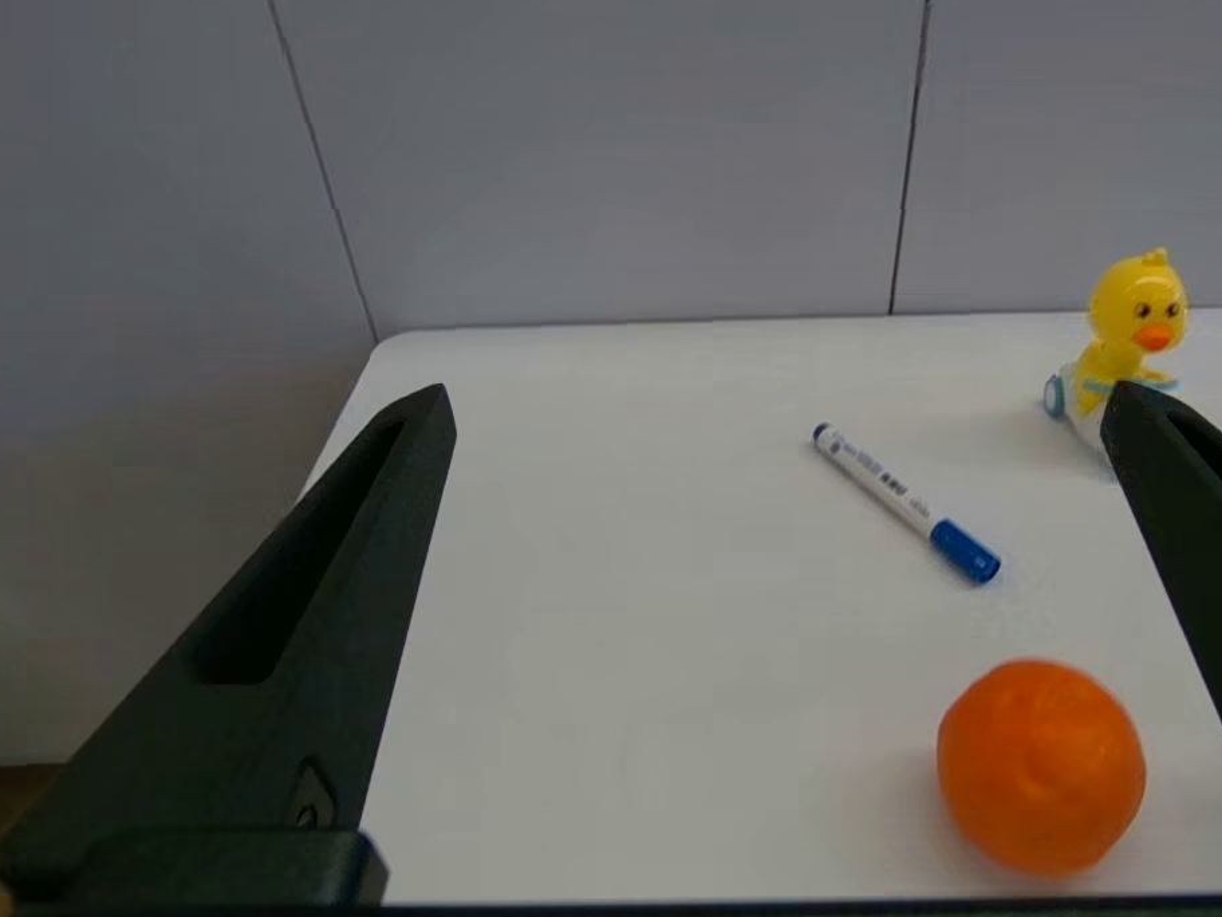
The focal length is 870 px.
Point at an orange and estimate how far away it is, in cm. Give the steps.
Position in the image: (1043, 771)
Edge pixels: (972, 841), (1107, 693)
Apparent size = sqrt((1107 - 972)^2 + (841 - 693)^2) = 200 px
Physical size: about 7.5 cm
Depth = focal length * physical size / apparent size = 870 * 7.5 / 200 = 32.6 cm
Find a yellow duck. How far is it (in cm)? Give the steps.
Position in the image: (1138, 302)
Edge pixels: (1091, 325), (1177, 344)
Apparent size = sqrt((1177 - 1091)^2 + (344 - 325)^2) = 88 px
Physical size: about 4.7 cm
Depth = focal length * physical size / apparent size = 870 * 4.7 / 88 = 46.5 cm
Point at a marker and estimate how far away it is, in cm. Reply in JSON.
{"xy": [965, 553], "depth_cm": 46.0}
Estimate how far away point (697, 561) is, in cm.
47.9
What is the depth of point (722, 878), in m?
0.34
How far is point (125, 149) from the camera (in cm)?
58.2
